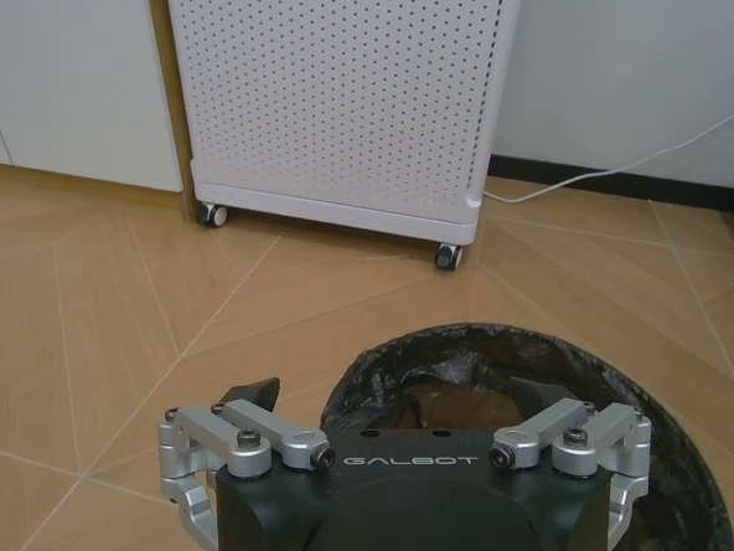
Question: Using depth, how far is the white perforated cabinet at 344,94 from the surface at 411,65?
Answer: 4.7 in

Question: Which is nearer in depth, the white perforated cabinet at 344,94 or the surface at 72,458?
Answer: Going with the surface at 72,458.

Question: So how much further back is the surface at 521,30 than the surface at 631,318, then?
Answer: Something like 10.2 in.

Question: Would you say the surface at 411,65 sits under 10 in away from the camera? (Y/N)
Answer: N

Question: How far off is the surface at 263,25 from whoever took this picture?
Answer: 30.2 in, roughly.

